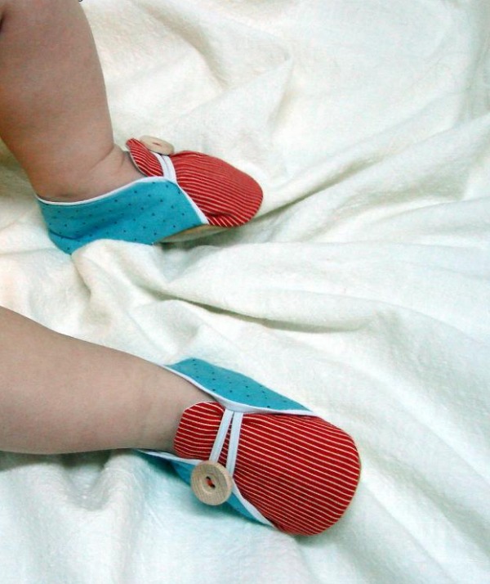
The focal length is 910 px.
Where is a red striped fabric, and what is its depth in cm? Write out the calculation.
Position in the image: (282, 464)
Edges: (182, 420), (352, 496)
Span in the image = √((352 − 182)² + (496 − 420)²) = 186 px
Real span ≈ 8.2 cm
Distance = focal length × real span / span in the image = 910 × 8.2 / 186 = 40.1 cm
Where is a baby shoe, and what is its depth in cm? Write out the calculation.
Position in the image: (158, 202)
Edges: (46, 223), (256, 184)
Span in the image = √((256 − 46)² + (223 − 184)²) = 214 px
Real span ≈ 10.9 cm
Distance = focal length × real span / span in the image = 910 × 10.9 / 214 = 46.4 cm
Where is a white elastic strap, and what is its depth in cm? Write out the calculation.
Position in the image: (233, 442)
Edges: (229, 473), (238, 411)
Span in the image = √((238 − 229)² + (473 − 411)²) = 63 px
Real span ≈ 2.8 cm
Distance = focal length × real span / span in the image = 910 × 2.8 / 63 = 40.4 cm
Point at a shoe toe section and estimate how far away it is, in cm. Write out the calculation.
Position in the image: (218, 188)
Edges: (171, 155), (254, 214)
Span in the image = √((254 − 171)² + (214 − 155)²) = 102 px
Real span ≈ 5.2 cm
Distance = focal length × real span / span in the image = 910 × 5.2 / 102 = 46.4 cm
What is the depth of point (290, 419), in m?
0.408
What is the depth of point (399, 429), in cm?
40.9
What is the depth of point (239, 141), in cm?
50.8
